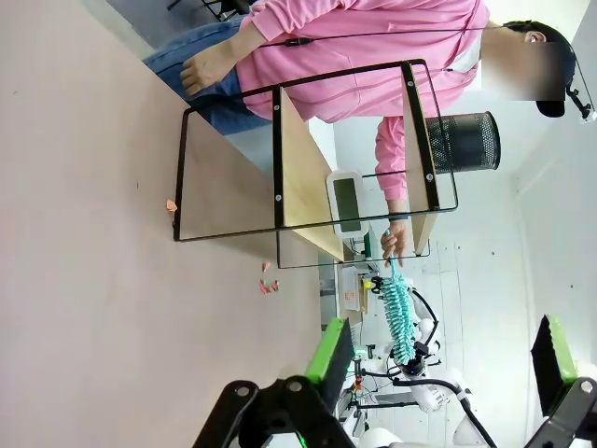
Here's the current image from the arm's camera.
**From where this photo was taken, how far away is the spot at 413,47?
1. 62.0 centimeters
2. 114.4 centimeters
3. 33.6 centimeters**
1. 62.0 centimeters

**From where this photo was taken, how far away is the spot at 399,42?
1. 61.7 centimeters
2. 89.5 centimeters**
1. 61.7 centimeters

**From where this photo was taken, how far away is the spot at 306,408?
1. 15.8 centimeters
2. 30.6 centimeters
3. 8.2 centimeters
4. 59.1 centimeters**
3. 8.2 centimeters

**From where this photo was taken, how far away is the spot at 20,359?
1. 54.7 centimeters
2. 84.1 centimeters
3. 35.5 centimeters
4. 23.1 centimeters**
4. 23.1 centimeters

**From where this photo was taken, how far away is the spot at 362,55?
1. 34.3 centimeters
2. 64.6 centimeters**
2. 64.6 centimeters

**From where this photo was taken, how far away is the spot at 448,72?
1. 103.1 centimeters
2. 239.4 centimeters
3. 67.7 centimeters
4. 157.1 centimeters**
3. 67.7 centimeters

